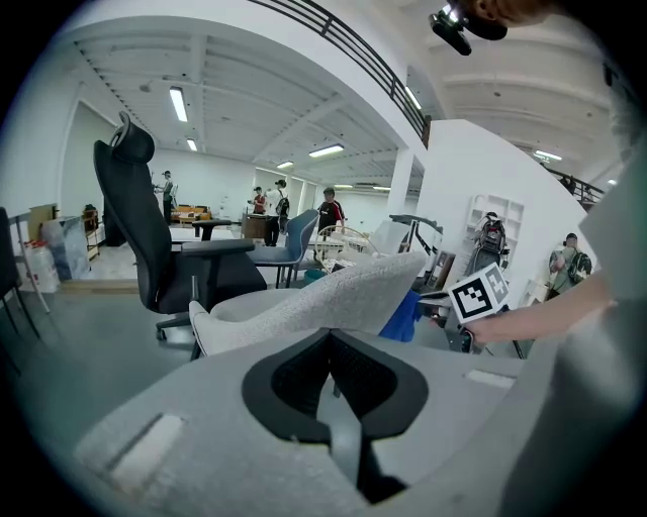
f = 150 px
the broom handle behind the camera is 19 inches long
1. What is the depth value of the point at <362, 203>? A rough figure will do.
about 19 ft
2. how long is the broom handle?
19 inches
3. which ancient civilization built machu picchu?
the inca built machu picchu in the 15th century.
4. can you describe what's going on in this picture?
it's a wide fisheye view of a big white indoor space with chairs in the foreground and several people standing around further back. someone's arm reaches in from the right near a block with a black and white marker. there are strip lights on the ceiling and a railing along an upper level.
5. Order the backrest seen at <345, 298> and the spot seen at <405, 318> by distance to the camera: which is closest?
the backrest
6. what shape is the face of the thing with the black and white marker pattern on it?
roughly square
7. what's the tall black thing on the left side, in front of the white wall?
it's a black office chair with a headrest and armrests.
